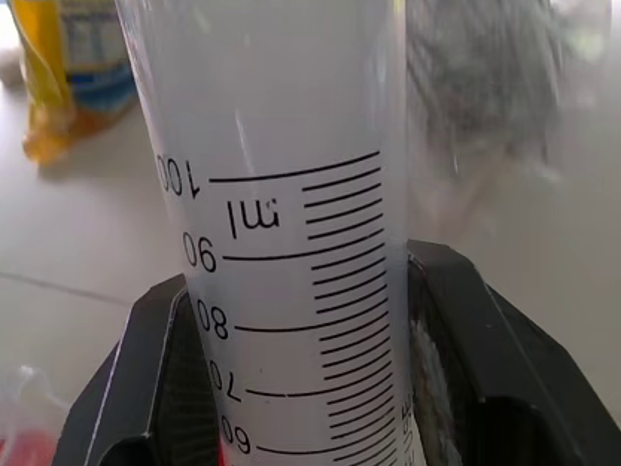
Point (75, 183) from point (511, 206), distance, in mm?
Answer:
Estimated: 318 mm.
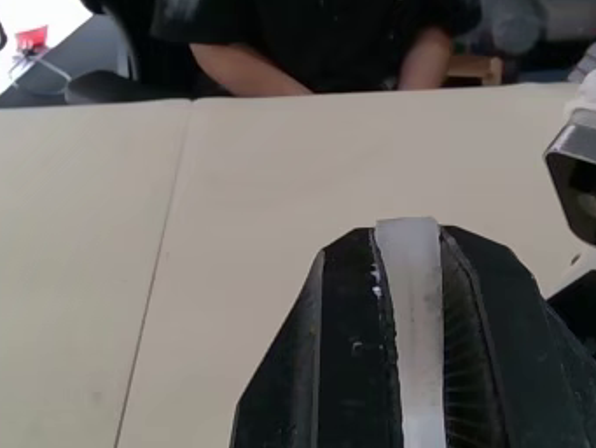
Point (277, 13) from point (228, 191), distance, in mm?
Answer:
Estimated: 492 mm.
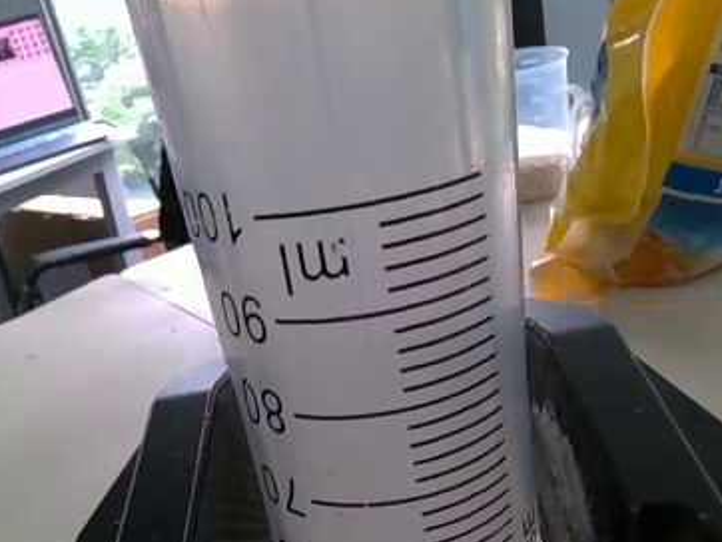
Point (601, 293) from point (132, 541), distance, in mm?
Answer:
Estimated: 365 mm.
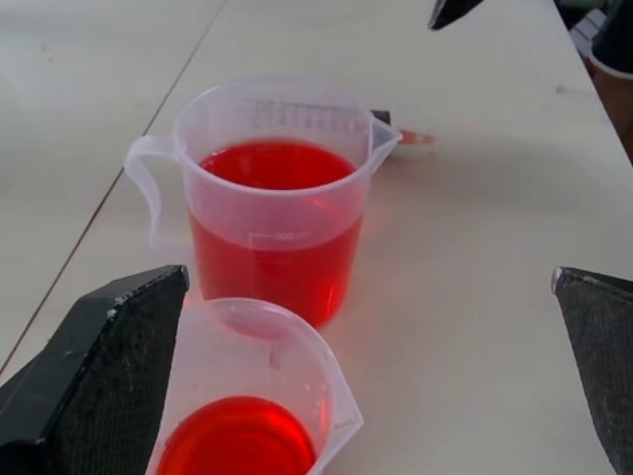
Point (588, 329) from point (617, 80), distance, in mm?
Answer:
Estimated: 1249 mm.
